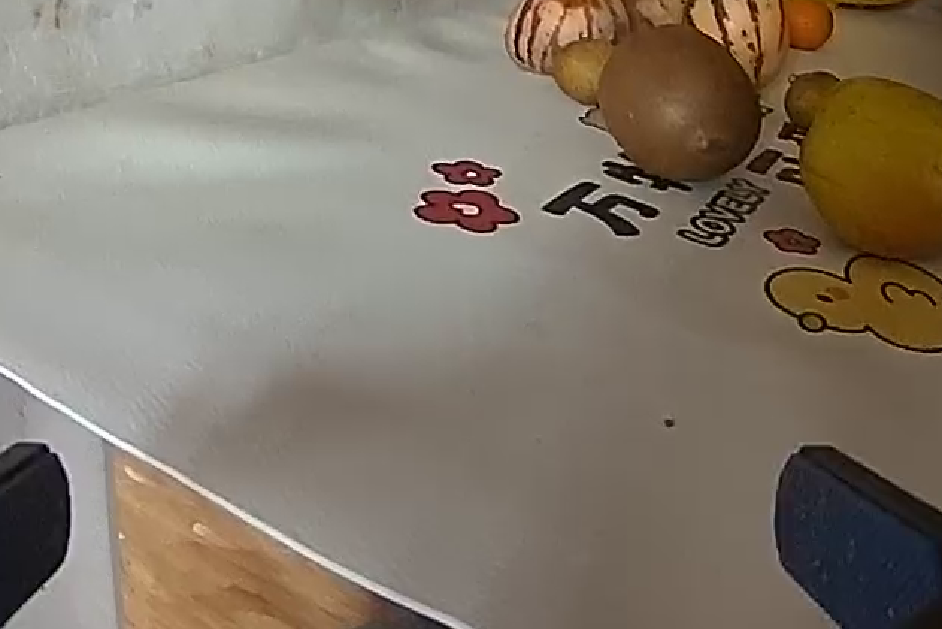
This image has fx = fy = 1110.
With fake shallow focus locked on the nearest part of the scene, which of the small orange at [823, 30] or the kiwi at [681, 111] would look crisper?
the kiwi
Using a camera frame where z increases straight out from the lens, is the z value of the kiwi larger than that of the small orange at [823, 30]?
no
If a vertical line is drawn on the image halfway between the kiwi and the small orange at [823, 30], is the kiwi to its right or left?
left
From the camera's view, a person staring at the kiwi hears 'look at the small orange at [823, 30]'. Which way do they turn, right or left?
right
